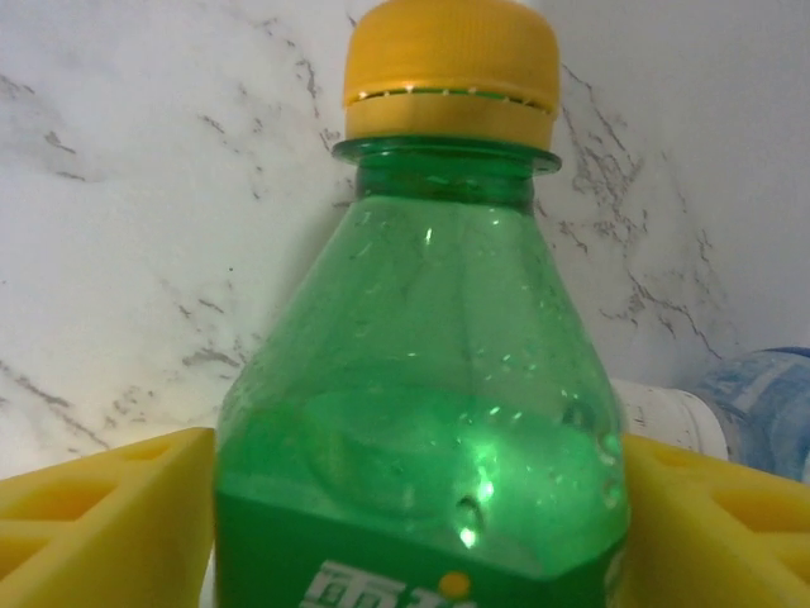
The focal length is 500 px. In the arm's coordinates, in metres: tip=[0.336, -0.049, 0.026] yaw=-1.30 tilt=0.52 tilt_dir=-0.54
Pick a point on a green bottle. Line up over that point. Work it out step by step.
Green bottle: pixel (418, 381)
Where the gripper would land: (408, 456)
Gap right in the picture ≈ -0.007 m (measured in the arm's xy plane; from this camera angle, the point appears right of the landing spot)
Gap up in the picture ≈ 0.023 m
Picture right, in the arm's axes = (cos(yaw), sin(yaw)) = (cos(-1.30), sin(-1.30)) = (0.267, -0.964)
Picture up, in the arm's axes = (-sin(yaw), cos(yaw)) = (0.964, 0.267)
Move = gap right * picture right + gap up * picture up = -0.007 * (0.267, -0.964) + 0.023 * (0.964, 0.267) = (0.020, 0.013) m
Target = tip + move = (0.336, -0.049) + (0.020, 0.013) = (0.356, -0.036) m
Distance to move = sqrt(0.020^2 + 0.013^2) = 0.024 m
Lined up before moving (within 0.02 m)? 0.024 >= 0.02, so no
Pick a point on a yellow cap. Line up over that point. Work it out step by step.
Yellow cap: pixel (452, 65)
Where the gripper would land: (408, 456)
Gap right in the picture ≈ 0.004 m
Gap up in the picture ≈ 0.070 m
Picture right, in the arm's axes = (cos(yaw), sin(yaw)) = (cos(-1.30), sin(-1.30)) = (0.267, -0.964)
Picture up, in the arm's axes = (-sin(yaw), cos(yaw)) = (0.964, 0.267)
Move = gap right * picture right + gap up * picture up = 0.004 * (0.267, -0.964) + 0.070 * (0.964, 0.267) = (0.069, 0.015) m
Target = tip + move = (0.336, -0.049) + (0.069, 0.015) = (0.405, -0.034) m
Distance to move = sqrt(0.069^2 + 0.015^2) = 0.071 m
Lined up before moving (within 0.02 m)? 0.071 >= 0.02, so no
